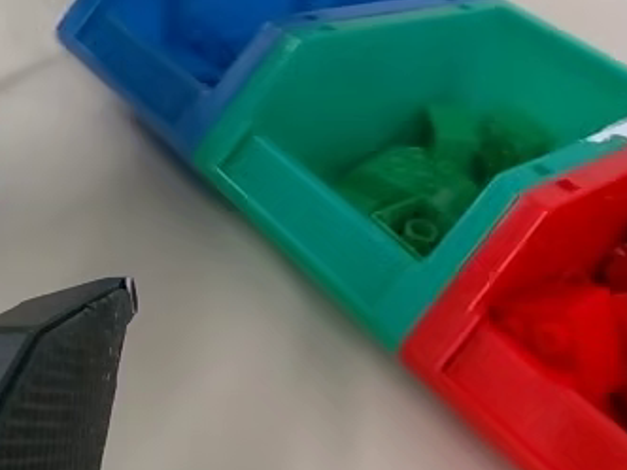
Pixel [110, 338] lies at roughly 9.2 centimetres from the camera.
Measured point to point, pixel [337, 408] and pixel [23, 201] are 15.5 centimetres apart.
Subtracting the depth of pixel [565, 236] from that of pixel [23, 201] gives 6.1 centimetres.
Seen from the camera, pixel [337, 408] lies at a depth of 24.6 centimetres.
The photo places pixel [227, 335] at a depth of 26.6 centimetres.
